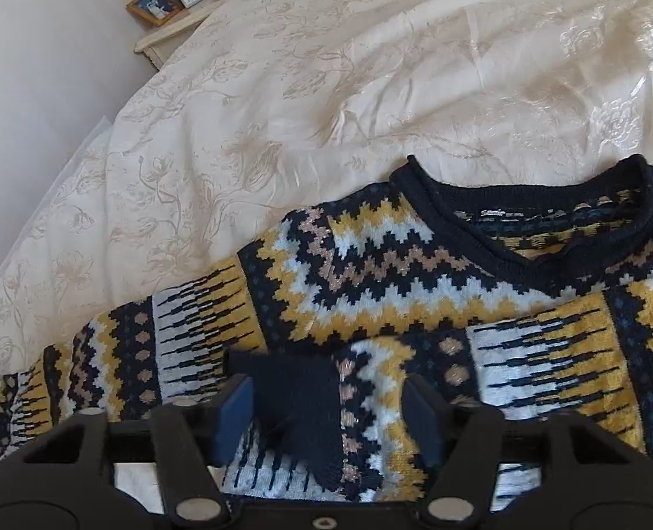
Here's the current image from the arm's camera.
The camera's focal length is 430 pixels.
Input: Looking at this photo, what's the depth of the navy cuff near x=305, y=409? Roughly is fine. Tell me briefly.
Output: Seen from the camera, the navy cuff near x=305, y=409 lies at a depth of 239 millimeters.
Input: Relative to the camera, is pixel x=282, y=11 nearer than pixel x=102, y=117? True or false?
Output: True
Input: Need depth of pixel x=145, y=479 from the camera. Roughly is fine. Tell me briefly.
Output: From the viewpoint of this photo, pixel x=145, y=479 is 255 millimeters away.
